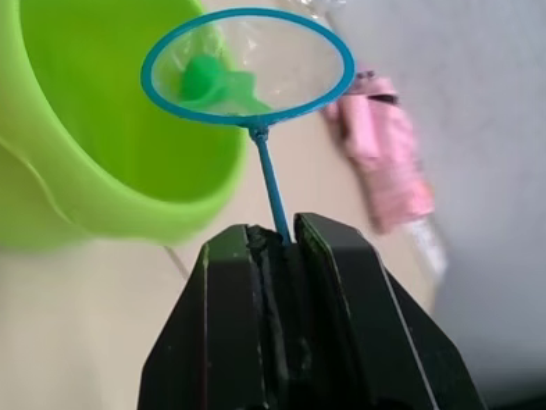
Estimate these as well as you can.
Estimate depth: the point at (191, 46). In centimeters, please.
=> 19.2
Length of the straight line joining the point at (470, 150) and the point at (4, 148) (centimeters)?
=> 61.6
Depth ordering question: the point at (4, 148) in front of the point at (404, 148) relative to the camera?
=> Yes.
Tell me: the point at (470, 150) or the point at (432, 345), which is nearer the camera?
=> point at (432, 345)
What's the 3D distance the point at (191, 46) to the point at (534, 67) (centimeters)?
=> 53.3
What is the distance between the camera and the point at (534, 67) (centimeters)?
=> 61.3
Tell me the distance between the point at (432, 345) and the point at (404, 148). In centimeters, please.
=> 54.0
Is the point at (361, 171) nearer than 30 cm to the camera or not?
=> No.
